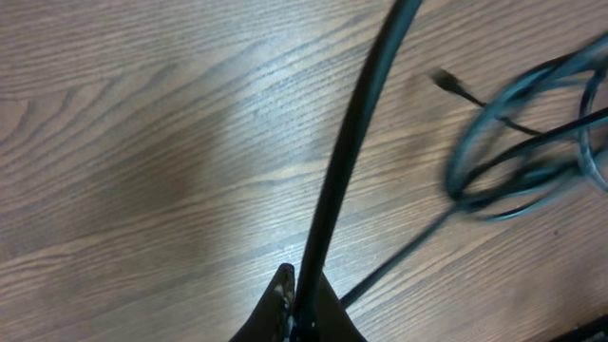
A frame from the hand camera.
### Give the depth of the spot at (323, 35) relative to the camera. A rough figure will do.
0.29 m.

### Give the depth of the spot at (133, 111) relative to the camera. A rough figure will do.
0.27 m.

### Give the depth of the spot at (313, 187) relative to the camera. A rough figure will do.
0.32 m.

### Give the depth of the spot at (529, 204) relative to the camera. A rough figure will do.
0.38 m.

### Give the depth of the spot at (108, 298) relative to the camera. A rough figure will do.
0.29 m.

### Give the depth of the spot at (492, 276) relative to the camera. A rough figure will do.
0.39 m.

